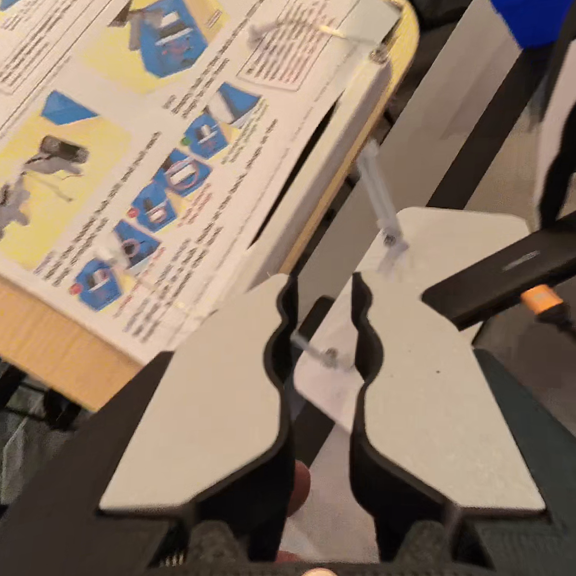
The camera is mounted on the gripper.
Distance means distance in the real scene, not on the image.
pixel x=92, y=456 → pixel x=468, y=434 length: 65 mm
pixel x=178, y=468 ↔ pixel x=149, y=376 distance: 25 mm
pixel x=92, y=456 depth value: 71 mm
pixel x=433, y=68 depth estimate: 564 mm
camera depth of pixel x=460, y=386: 79 mm
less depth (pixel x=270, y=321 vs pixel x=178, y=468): pixel x=178, y=468
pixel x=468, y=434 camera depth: 69 mm
